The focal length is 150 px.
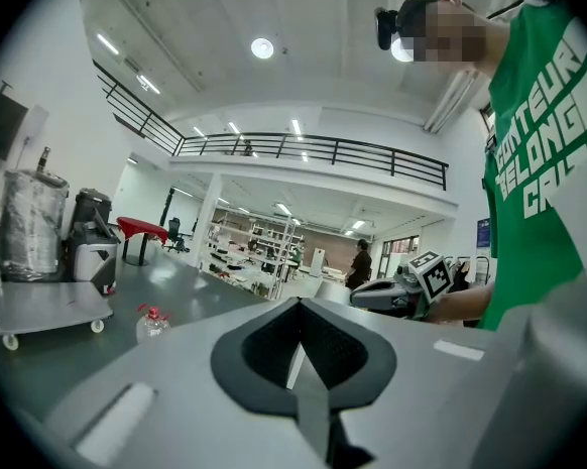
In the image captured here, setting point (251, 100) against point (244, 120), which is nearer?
point (251, 100)

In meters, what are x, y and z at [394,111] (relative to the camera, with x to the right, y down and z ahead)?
(2.555, -3.107, 2.728)

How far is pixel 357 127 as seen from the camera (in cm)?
314.6

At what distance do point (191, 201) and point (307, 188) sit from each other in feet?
23.980

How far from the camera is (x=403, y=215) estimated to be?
11.908 feet

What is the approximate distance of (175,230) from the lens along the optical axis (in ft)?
16.040

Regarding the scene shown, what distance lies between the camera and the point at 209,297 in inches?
87.46

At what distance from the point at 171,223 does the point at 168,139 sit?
2.874 meters

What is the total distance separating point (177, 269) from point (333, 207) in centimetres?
437.7

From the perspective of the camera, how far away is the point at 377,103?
2.778 m

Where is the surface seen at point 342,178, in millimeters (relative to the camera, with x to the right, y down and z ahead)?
(930, -1076, 2711)

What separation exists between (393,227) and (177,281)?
6.340 meters

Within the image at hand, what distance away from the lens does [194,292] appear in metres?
2.152

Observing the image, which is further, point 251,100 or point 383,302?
point 251,100

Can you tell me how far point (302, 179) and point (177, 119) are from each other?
6.543 m

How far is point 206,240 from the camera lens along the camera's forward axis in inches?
135.20

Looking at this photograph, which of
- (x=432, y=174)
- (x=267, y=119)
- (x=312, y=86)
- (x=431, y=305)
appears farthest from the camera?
(x=267, y=119)

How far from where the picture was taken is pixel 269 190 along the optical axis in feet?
15.320

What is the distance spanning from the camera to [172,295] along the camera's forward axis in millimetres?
1839

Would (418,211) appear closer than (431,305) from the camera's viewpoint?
No

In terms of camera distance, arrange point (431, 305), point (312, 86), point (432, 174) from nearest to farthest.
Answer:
point (431, 305) → point (432, 174) → point (312, 86)

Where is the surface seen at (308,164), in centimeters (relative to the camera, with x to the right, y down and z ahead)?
(28.1, -136.6, 281.1)

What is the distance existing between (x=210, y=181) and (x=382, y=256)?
7.880m
